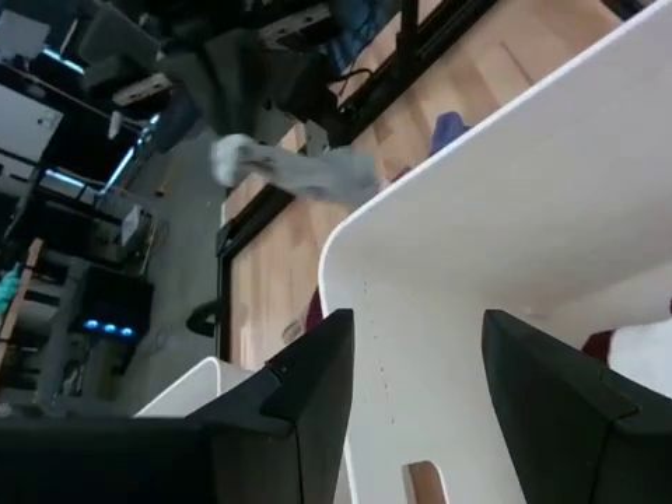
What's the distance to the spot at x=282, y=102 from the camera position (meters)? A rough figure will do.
The spot at x=282, y=102 sits about 0.7 m away.
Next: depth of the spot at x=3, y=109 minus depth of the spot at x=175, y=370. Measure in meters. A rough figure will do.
Roughly 1.3 m.
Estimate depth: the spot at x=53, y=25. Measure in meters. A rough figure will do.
Estimated at 4.0 m.
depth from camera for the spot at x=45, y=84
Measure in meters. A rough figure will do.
It's 4.3 m away.
